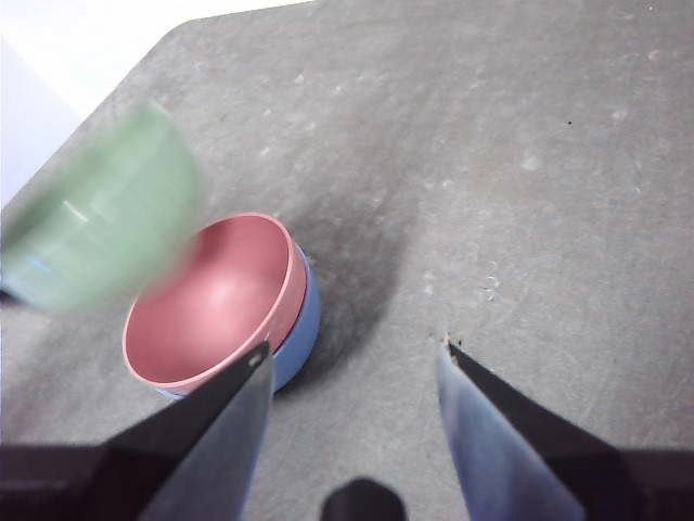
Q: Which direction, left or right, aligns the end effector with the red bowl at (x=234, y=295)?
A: For the red bowl at (x=234, y=295), it's left.
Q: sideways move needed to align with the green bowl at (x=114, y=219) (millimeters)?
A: 137 mm left or so.
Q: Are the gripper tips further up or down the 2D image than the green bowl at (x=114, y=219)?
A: The gripper tips are further down in the 2D image.
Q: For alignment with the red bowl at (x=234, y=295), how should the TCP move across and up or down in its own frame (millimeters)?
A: Go 108 mm left and 118 mm down.
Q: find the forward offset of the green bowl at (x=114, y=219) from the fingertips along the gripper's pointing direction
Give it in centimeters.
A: Around 15.4 cm to go.
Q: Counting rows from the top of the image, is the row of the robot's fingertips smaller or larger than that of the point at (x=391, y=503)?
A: The row number is smaller for the robot's fingertips.
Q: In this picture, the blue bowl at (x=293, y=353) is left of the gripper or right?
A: From what I can see, left.
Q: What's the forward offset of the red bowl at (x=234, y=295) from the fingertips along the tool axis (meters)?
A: 0.284 m.
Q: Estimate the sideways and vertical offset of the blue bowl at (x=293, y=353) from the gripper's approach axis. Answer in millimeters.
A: Go 43 mm left and 113 mm down.
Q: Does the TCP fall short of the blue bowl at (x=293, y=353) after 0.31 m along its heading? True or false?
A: false
